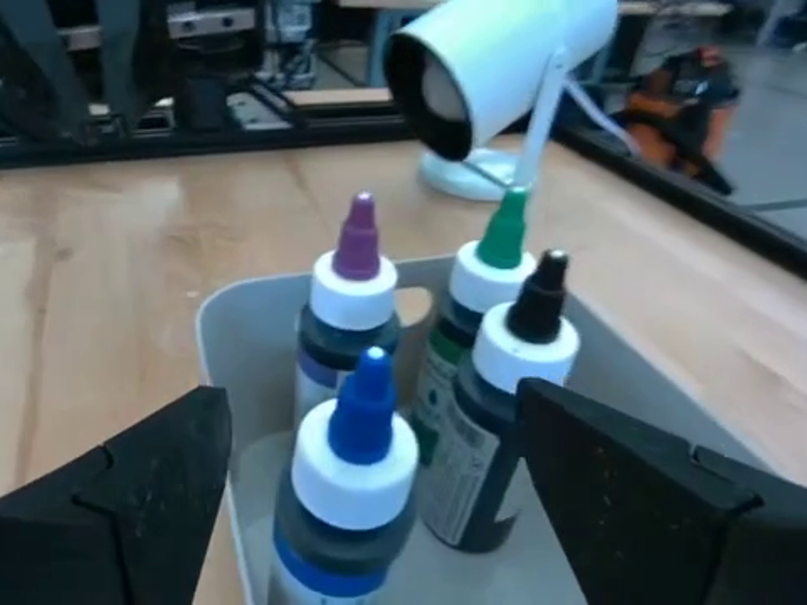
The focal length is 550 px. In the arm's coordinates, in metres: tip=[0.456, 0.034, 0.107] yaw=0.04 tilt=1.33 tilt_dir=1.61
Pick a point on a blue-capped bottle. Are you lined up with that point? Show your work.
Blue-capped bottle: at (345, 510)
Going straight down, the gripper lands at: (376, 397)
Offset right in the image ≈ -0.005 m
Offset up in the image ≈ -0.008 m
Image right, in the arm's axes = (cos(yaw), sin(yaw)) = (cos(0.04), sin(0.04)) = (0.999, 0.040)
Image up, in the arm's axes = (-sin(yaw), cos(yaw)) = (-0.040, 0.999)
Move = offset right × image right + offset up × image up = -0.005 × (0.999, 0.040) + (-0.008) × (-0.040, 0.999) = (-0.005, -0.008) m
New position = tip + move = (0.456, 0.034) + (-0.005, -0.008) = (0.451, 0.026) m
Length of the move = √((-0.005)² + (-0.008)²) = 0.009 m
Lined up (within 0.02 m)? 0.009 < 0.02, so yes
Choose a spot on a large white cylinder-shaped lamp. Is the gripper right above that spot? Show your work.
Large white cylinder-shaped lamp: at (483, 57)
Going straight down, the gripper lands at: (376, 397)
Offset right in the image ≈ 0.098 m
Offset up in the image ≈ 0.327 m
Image right, in the arm's axes = (cos(yaw), sin(yaw)) = (cos(0.04), sin(0.04)) = (0.999, 0.040)
Image up, in the arm's axes = (-sin(yaw), cos(yaw)) = (-0.040, 0.999)
Move = offset right × image right + offset up × image up = 0.098 × (0.999, 0.040) + 0.327 × (-0.040, 0.999) = (0.085, 0.331) m
New position = tip + move = (0.456, 0.034) + (0.085, 0.331) = (0.541, 0.365) m
Length of the move = √(0.085² + 0.331²) = 0.342 m
Lined up (within 0.02 m)? 0.342 ≥ 0.02, so no
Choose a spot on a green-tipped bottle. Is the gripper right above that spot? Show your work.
Green-tipped bottle: at (495, 266)
Going straight down, the gripper lands at: (376, 397)
Offset right in the image ≈ 0.045 m
Offset up in the image ≈ 0.073 m
Image right, in the arm's axes = (cos(yaw), sin(yaw)) = (cos(0.04), sin(0.04)) = (0.999, 0.040)
Image up, in the arm's axes = (-sin(yaw), cos(yaw)) = (-0.040, 0.999)
Move = offset right × image right + offset up × image up = 0.045 × (0.999, 0.040) + 0.073 × (-0.040, 0.999) = (0.042, 0.075) m
New position = tip + move = (0.456, 0.034) + (0.042, 0.075) = (0.498, 0.109) m
Length of the move = √(0.042² + 0.075²) = 0.086 m
Lined up (within 0.02 m)? 0.086 ≥ 0.02, so no
